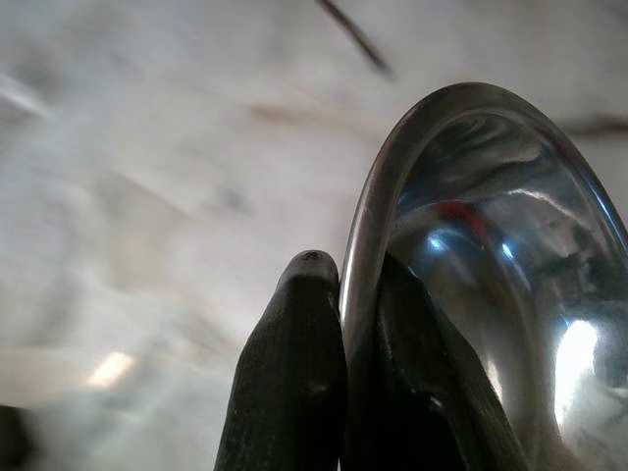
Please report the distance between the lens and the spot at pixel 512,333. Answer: Approx. 0.170 meters
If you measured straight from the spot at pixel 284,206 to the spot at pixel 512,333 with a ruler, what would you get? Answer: Approx. 0.710 meters
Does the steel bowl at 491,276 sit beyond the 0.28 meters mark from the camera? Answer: No
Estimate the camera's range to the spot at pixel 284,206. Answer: Approx. 0.855 meters
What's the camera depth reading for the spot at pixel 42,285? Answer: Approx. 1.012 meters
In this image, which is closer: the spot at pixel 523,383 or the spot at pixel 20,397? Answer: The spot at pixel 523,383
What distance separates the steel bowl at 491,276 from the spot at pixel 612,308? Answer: Approx. 0.051 meters
